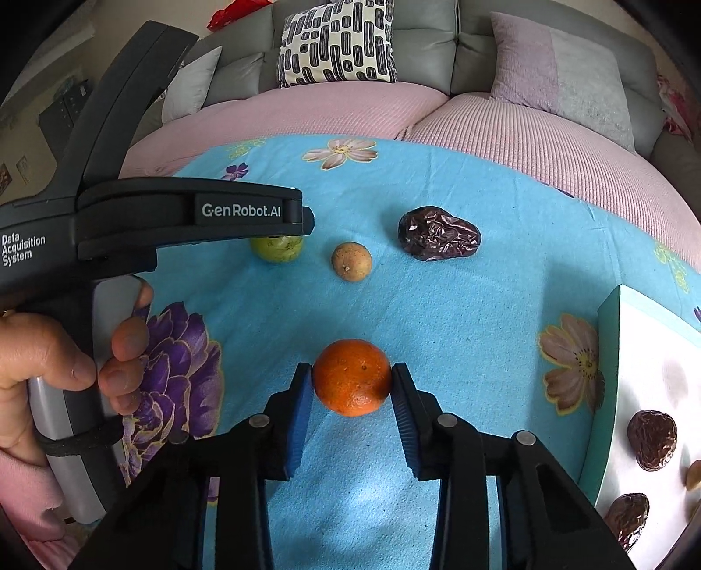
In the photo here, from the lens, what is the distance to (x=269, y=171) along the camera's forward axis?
274 millimetres

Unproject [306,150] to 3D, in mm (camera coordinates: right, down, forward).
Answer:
(-52, -187, 292)

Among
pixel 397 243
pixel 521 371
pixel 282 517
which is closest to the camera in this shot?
pixel 282 517

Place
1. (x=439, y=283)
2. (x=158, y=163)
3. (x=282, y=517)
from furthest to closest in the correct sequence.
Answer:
(x=158, y=163), (x=439, y=283), (x=282, y=517)

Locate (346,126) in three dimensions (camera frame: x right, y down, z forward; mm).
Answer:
(-5, -289, 377)

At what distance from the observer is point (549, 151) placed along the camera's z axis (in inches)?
10.25

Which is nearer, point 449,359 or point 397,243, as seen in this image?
point 449,359

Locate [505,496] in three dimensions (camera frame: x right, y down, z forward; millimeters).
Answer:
(44, 55, 51)

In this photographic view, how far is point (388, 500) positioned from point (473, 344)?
0.09 m

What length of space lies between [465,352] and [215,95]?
141.3 centimetres

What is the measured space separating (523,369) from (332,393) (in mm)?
106

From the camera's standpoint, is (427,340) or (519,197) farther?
(519,197)

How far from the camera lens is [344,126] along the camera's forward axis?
37.7 centimetres

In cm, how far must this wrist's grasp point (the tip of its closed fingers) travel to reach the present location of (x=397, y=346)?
3.2

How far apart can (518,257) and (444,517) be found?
18.1 cm

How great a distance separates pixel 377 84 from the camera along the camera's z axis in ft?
1.71

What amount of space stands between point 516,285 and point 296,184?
0.711 feet

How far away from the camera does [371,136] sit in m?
0.37

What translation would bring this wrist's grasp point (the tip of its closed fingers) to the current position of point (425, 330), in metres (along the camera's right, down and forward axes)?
(0.042, -0.020, 0.019)

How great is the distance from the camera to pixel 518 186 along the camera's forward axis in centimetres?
21.1

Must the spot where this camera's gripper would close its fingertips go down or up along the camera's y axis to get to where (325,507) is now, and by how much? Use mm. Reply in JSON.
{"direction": "down", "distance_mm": 60}

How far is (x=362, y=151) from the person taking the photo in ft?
0.89

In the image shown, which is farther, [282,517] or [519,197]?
[519,197]

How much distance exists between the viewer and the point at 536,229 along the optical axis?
0.18 m

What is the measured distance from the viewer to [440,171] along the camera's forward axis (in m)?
0.23

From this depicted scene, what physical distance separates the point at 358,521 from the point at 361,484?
0.02 metres

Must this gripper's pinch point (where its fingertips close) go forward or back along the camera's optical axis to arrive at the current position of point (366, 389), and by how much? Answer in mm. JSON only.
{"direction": "back", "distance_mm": 21}
